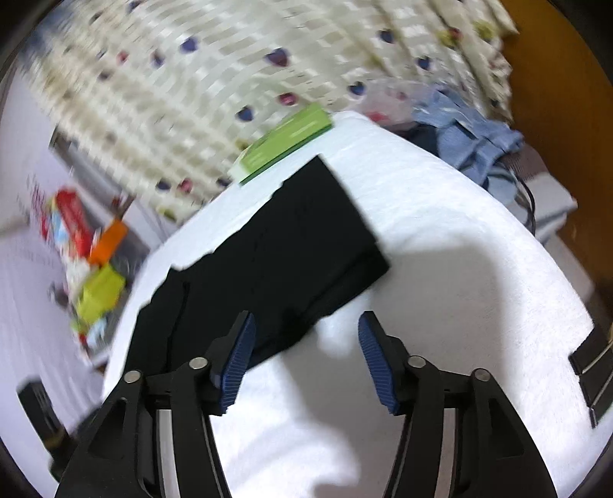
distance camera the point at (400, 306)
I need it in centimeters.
Around 13.5 cm
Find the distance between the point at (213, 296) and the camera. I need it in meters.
Around 0.243 m
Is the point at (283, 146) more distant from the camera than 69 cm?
No
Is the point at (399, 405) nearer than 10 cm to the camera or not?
Yes
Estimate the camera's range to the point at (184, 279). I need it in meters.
Around 0.326 m
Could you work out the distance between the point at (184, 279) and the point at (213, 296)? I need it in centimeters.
Around 11.8 cm
